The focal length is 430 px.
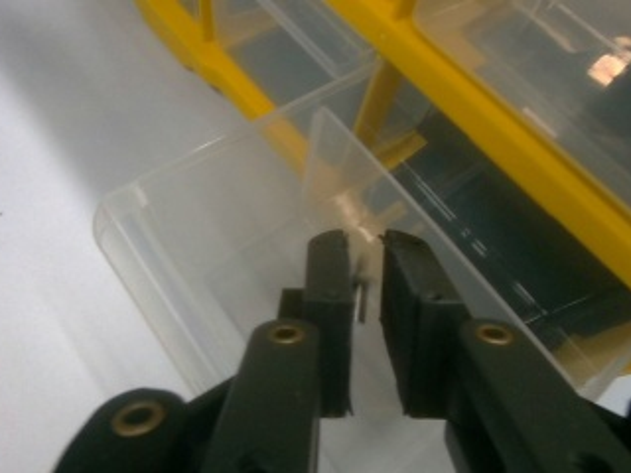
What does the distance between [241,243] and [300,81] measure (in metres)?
0.087

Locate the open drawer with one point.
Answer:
(204, 247)

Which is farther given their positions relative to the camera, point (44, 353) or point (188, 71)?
point (188, 71)

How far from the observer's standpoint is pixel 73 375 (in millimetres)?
184

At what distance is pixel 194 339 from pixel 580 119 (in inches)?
6.69

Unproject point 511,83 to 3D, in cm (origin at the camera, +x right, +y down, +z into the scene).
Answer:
(5.7, -4.4, 12.3)

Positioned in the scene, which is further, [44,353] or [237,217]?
[237,217]

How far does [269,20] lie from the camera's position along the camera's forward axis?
20.8 cm

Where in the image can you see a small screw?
(359,296)

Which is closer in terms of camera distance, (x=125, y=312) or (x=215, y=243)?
(x=125, y=312)

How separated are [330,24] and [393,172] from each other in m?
0.094

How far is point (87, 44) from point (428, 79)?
0.234m

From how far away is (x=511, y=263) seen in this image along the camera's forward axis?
0.222m

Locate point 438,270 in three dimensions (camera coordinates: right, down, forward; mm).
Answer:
(25, 7, 86)

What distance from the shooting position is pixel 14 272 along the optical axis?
20.0cm

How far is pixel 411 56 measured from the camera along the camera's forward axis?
5.35 inches

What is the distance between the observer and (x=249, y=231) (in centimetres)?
22.7

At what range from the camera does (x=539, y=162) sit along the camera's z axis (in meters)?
0.120

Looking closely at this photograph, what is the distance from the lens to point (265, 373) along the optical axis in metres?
0.062
